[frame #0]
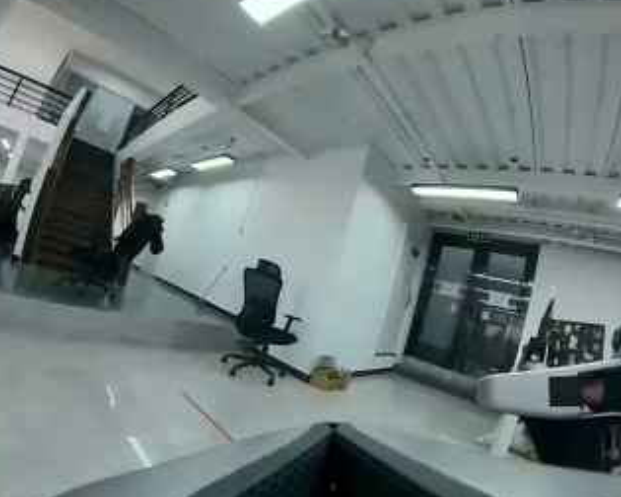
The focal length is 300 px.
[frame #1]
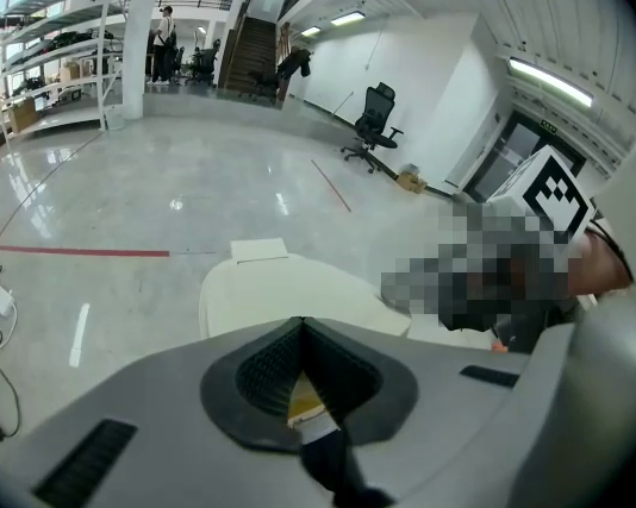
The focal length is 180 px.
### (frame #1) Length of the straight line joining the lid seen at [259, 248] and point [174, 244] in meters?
0.60 metres

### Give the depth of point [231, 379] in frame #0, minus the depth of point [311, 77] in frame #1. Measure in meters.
-1.48 metres

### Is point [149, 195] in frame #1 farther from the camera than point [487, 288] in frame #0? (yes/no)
no

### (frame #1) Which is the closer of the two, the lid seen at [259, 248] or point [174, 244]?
the lid seen at [259, 248]

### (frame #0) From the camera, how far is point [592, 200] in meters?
2.73 metres

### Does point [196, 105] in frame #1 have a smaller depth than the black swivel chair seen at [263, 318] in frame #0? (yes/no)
yes

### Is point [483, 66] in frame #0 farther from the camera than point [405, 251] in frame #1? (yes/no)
yes

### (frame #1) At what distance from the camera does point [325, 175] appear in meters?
1.64 metres

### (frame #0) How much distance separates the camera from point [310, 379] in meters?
2.99 metres

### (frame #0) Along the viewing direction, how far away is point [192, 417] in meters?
1.62 metres

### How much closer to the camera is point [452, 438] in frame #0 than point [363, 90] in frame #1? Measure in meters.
0.43 metres

